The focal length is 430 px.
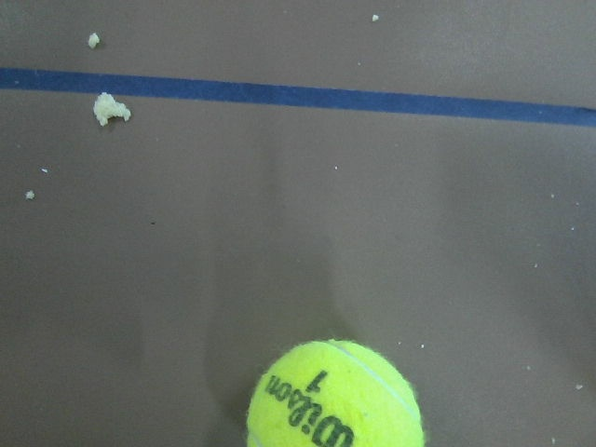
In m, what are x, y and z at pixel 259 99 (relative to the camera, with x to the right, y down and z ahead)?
(-0.019, -0.061, 0.209)

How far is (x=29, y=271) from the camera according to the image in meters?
0.199

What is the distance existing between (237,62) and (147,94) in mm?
46

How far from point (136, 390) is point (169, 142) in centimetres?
11.7

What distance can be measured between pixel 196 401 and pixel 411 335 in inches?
4.20

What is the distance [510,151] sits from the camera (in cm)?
21.7

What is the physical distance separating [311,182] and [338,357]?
86 mm

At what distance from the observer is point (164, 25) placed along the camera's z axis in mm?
207

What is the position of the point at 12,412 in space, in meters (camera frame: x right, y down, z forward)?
(-0.130, 0.085, 0.195)

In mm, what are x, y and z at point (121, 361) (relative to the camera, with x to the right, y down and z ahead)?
(-82, 63, 200)

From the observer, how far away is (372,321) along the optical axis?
0.209 metres

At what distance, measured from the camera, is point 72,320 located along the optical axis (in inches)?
7.84

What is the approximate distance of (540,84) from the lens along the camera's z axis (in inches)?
8.62

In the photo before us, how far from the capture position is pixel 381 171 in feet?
0.695

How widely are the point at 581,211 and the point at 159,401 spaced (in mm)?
227

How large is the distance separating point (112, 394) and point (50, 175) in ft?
0.346

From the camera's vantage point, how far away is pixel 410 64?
215mm

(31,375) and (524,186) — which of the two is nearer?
(31,375)

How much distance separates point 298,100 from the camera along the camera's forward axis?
21.1cm
